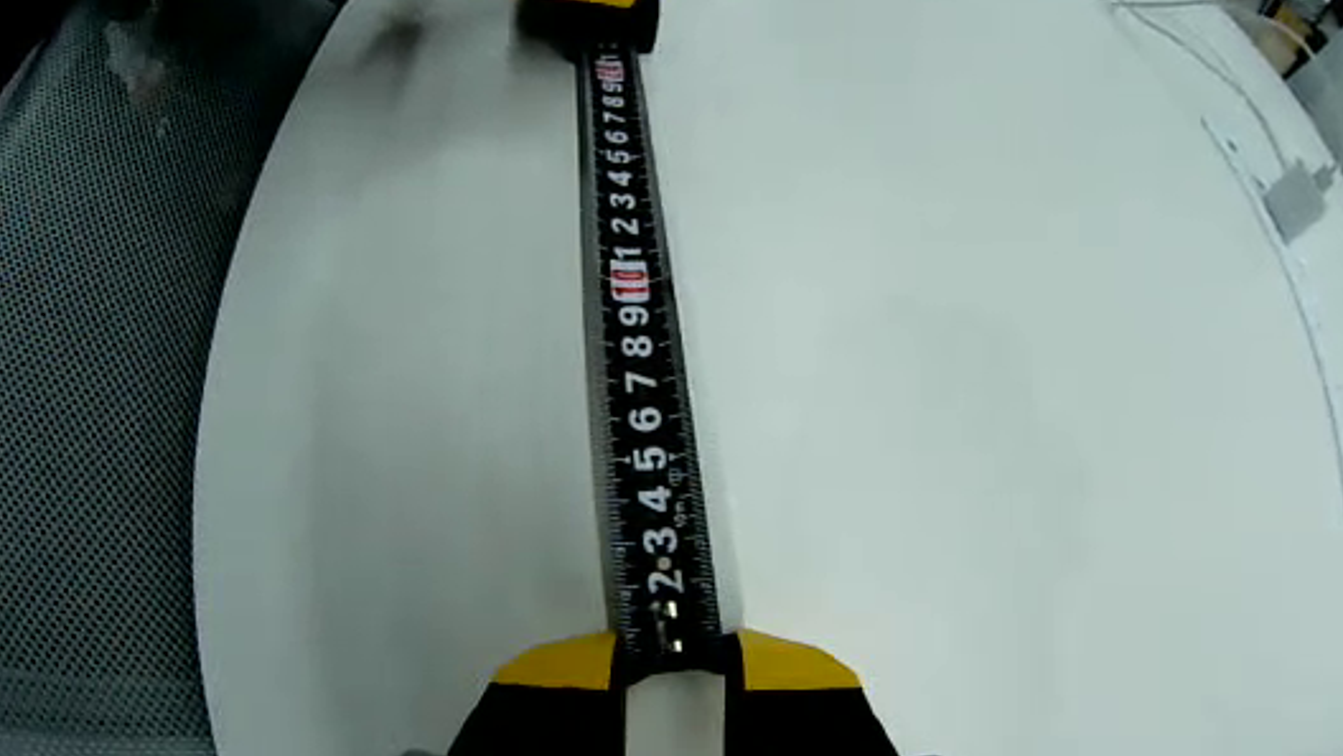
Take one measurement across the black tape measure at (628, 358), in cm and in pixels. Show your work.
Physical size ≈ 2.1 cm
Opposite edges: (591, 363), (680, 353)
Size in the image = sqrt((680 - 591)^2 + (363 - 353)^2) = 90 px
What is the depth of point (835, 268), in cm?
15.6
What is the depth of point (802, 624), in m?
0.122
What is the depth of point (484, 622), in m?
0.124
